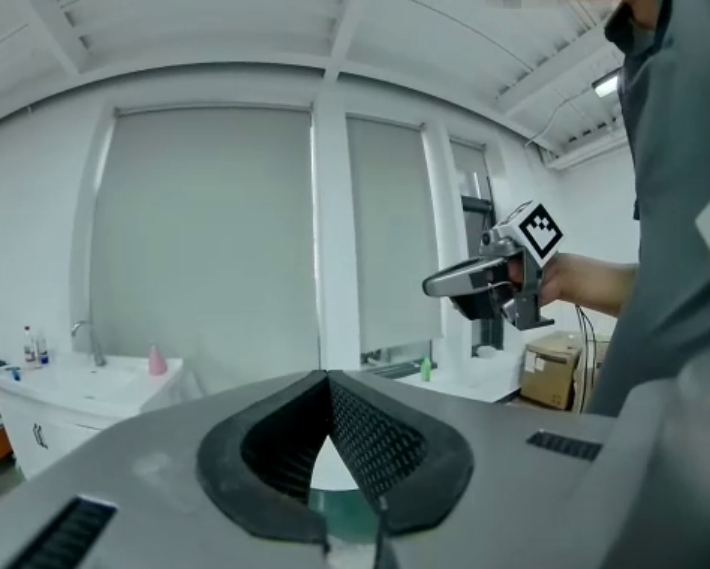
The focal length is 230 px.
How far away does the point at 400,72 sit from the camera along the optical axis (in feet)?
4.166

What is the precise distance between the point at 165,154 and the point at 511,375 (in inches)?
130.22

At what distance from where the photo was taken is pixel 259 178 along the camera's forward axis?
1300mm

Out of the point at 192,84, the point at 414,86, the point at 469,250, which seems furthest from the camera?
the point at 469,250

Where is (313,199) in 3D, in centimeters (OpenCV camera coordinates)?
(-26.7, -56.5, 142.0)

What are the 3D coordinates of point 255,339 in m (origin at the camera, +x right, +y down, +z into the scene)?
(-0.605, 0.349, 1.303)

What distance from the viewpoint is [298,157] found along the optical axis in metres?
1.395

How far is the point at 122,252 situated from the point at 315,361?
145.8 centimetres

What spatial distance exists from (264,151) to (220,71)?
70.2cm

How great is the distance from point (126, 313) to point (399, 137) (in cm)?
241.0

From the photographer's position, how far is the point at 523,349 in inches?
74.58

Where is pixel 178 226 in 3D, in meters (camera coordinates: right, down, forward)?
(-1.083, -0.345, 1.118)

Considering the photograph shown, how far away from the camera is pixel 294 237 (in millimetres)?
1389

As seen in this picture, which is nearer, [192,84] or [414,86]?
[192,84]

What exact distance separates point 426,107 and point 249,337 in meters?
2.245

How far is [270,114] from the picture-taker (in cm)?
131.2

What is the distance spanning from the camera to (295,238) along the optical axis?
139.3cm

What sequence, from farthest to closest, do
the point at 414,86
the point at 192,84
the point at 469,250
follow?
the point at 469,250 → the point at 414,86 → the point at 192,84

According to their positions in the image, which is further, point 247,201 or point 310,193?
point 310,193

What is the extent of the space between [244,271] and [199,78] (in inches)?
55.21

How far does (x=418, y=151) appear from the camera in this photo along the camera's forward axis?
1746 millimetres

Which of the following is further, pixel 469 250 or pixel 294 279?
pixel 469 250

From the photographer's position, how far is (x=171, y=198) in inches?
42.95
